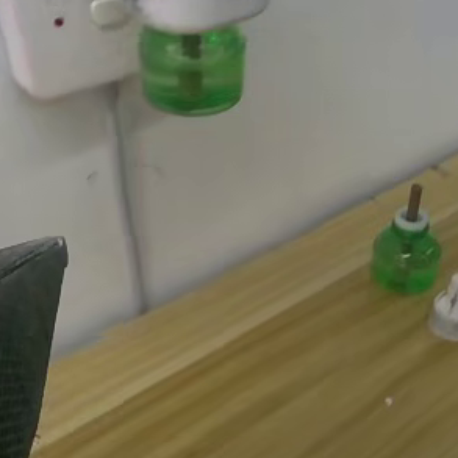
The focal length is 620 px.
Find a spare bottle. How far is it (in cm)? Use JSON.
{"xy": [407, 254], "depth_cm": 40.9}
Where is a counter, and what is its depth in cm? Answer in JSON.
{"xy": [239, 430], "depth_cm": 34.1}
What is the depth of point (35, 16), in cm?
25.2
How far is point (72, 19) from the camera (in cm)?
26.0
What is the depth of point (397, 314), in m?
0.398
